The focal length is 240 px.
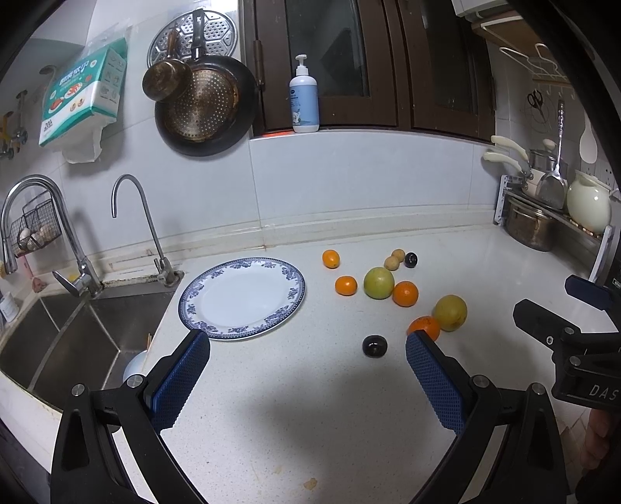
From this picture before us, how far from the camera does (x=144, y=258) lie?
0.517m

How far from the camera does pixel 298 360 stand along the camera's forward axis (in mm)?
272

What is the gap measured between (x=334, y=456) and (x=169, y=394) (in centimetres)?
18.3

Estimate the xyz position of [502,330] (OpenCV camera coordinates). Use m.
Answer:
(0.289, 0.100, 0.256)

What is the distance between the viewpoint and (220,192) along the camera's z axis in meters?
0.484

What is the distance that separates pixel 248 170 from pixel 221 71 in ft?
0.738

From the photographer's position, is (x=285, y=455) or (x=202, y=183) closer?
(x=285, y=455)

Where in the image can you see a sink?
[58, 341]

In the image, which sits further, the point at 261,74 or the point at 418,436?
the point at 261,74

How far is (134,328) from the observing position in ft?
1.580

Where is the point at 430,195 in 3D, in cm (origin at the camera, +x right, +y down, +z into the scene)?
(32.0, -17.6, 54.5)

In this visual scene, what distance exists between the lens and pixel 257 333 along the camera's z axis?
0.297 metres

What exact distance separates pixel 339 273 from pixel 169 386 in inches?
15.08

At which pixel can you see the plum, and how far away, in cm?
(374, 346), 25.6 cm

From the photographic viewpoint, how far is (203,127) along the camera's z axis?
1.225 ft

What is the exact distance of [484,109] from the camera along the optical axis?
476 millimetres

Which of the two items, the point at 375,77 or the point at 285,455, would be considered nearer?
the point at 285,455

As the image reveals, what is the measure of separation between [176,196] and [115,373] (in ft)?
1.658

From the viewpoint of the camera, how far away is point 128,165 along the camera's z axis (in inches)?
16.08
